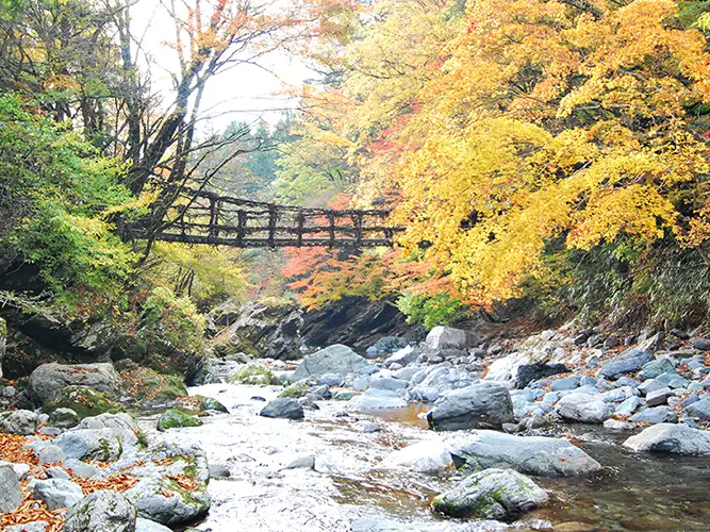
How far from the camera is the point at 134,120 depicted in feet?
42.4

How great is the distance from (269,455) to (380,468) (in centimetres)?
134

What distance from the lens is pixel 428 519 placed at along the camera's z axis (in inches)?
171

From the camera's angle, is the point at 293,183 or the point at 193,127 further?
the point at 293,183

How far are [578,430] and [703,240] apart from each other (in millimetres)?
5141

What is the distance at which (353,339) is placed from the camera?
2630cm

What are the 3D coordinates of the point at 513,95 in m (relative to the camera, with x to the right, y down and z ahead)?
(2.93, -3.16, 10.60)

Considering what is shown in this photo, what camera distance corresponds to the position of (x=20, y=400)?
8273mm

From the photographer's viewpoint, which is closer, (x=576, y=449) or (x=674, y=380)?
(x=576, y=449)

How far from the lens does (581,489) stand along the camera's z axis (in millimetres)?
4874

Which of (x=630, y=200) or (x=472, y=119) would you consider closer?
(x=630, y=200)

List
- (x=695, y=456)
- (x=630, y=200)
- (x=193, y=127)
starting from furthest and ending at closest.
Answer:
(x=193, y=127), (x=630, y=200), (x=695, y=456)

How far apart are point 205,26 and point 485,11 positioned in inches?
233

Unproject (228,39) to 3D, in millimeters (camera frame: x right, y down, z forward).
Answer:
(-2660, -4753, 12083)

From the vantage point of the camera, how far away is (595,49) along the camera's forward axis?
815cm

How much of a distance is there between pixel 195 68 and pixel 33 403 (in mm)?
7488

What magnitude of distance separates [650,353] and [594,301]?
3908 mm

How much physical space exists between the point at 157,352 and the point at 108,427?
6.45 meters

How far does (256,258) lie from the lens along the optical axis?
31.6 meters

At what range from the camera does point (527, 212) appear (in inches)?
294

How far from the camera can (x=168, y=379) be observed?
11244mm

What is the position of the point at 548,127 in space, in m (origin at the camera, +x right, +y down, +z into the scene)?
(3.78, -2.71, 11.18)

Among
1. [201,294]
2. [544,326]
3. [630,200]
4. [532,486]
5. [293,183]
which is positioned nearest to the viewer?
[532,486]
